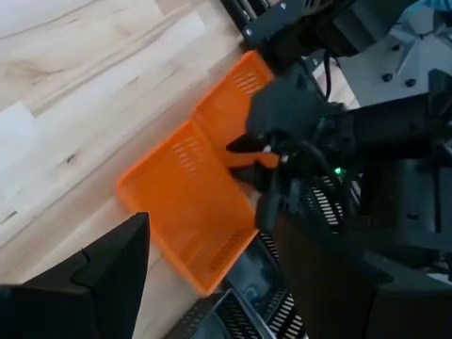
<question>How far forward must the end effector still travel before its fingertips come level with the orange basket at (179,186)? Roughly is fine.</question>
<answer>10 inches</answer>
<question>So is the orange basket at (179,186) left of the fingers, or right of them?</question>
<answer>Left</answer>
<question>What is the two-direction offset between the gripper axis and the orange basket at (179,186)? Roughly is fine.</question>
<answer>1 inch left and 3 inches down</answer>
